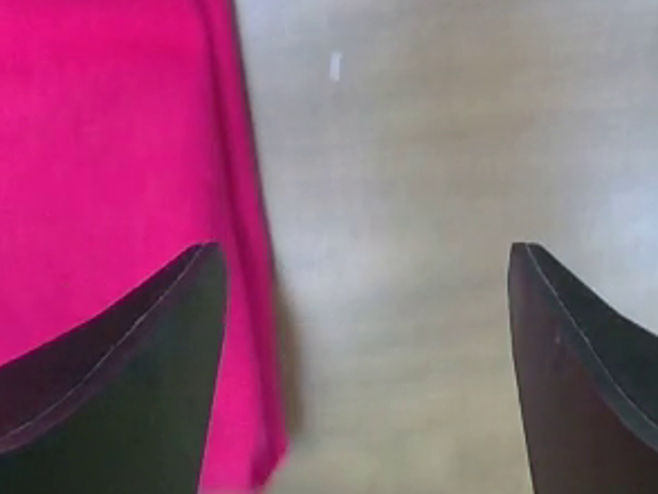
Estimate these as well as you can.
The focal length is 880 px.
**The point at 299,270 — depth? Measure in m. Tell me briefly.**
It's 0.249 m away.

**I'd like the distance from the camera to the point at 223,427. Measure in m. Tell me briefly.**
Looks like 0.252 m.

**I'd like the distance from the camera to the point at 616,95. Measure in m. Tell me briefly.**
Somewhere near 0.218 m.

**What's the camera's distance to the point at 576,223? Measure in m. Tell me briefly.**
Depth: 0.232 m.

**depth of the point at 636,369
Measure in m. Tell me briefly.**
Looks like 0.091 m.

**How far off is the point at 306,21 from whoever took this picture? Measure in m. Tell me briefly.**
Roughly 0.225 m.

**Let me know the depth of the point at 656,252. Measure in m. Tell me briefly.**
The depth is 0.231 m.

